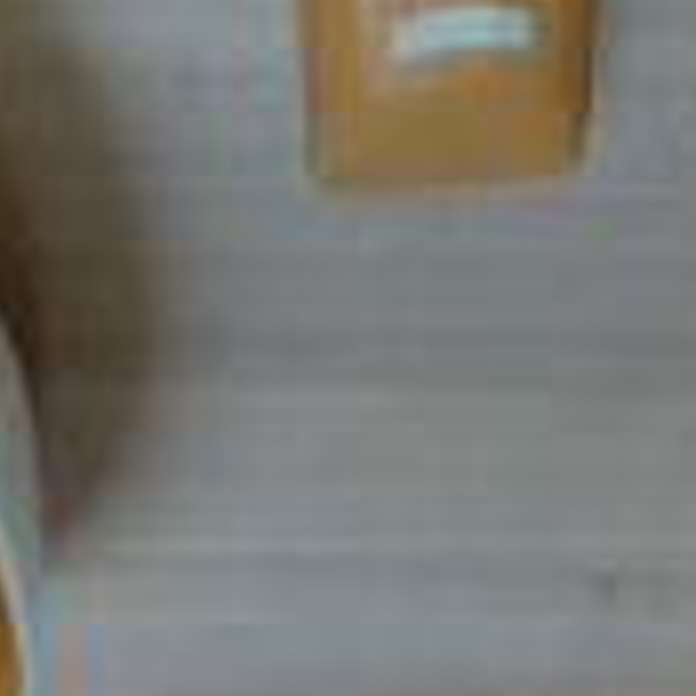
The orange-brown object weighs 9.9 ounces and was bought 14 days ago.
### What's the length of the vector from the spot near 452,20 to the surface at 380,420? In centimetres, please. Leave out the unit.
7.7

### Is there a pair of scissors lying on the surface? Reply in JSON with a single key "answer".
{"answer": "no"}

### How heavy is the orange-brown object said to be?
The orange-brown object is said to weigh 9.9 ounces.

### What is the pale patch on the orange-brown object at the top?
A pale rectangular patch, perhaps a label

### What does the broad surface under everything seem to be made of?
It seems to be made of wood or a wood-look material.

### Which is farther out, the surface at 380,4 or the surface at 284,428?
surface at 284,428

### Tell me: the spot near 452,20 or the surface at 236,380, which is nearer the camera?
spot near 452,20

